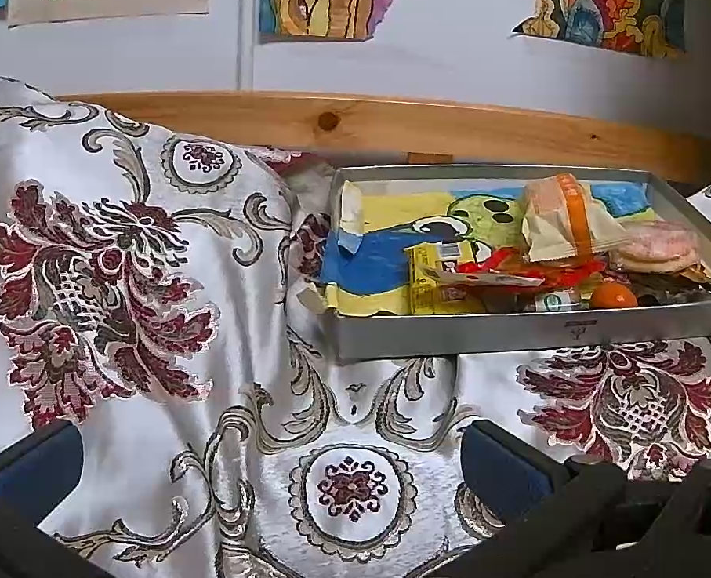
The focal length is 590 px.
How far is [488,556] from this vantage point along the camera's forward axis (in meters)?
0.073

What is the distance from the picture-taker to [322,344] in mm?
414

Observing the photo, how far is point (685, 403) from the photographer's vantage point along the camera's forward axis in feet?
1.132

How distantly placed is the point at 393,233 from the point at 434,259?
10.1cm

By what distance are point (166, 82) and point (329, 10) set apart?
0.665 feet

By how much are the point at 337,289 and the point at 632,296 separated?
214 mm

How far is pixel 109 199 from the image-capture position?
378 millimetres

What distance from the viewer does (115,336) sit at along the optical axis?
0.966 feet

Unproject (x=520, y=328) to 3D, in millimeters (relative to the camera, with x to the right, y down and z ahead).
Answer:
(111, 27, 383)

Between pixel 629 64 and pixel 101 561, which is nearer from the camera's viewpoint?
pixel 101 561

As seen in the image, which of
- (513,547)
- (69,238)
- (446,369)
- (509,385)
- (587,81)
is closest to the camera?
(513,547)

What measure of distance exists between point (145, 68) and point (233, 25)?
113 mm

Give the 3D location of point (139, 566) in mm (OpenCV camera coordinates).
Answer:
(-91, 122, 223)

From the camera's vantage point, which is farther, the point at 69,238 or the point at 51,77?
the point at 51,77

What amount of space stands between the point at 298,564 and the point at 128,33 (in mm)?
591

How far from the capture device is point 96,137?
0.405 m

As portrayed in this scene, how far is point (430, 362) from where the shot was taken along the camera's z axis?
399 millimetres

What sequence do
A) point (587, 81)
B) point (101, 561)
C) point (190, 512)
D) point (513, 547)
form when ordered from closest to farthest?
1. point (513, 547)
2. point (101, 561)
3. point (190, 512)
4. point (587, 81)

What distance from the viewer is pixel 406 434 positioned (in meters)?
0.355

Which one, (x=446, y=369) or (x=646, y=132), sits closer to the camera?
(x=446, y=369)

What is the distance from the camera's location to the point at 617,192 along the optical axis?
587 mm

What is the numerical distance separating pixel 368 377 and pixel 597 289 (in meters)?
0.177

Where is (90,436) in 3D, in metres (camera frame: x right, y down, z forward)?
(-0.129, 0.074, 0.262)
